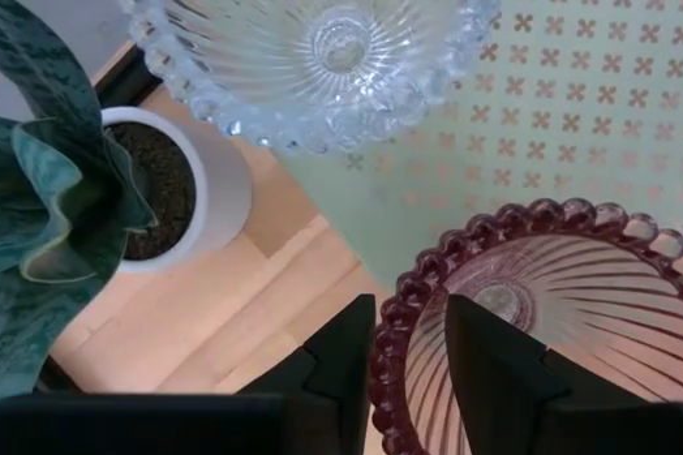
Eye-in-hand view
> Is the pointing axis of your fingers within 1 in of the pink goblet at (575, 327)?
nope
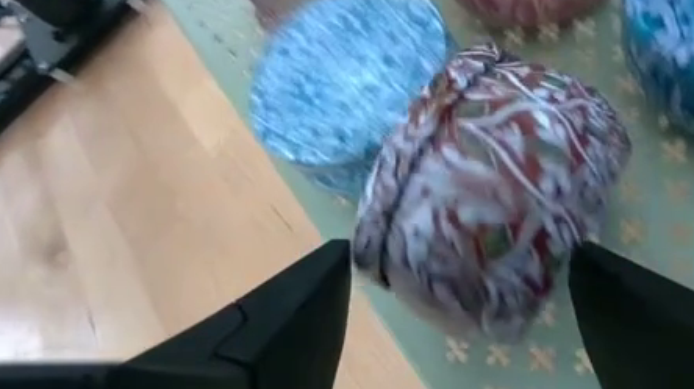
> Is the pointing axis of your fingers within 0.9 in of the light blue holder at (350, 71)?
nope
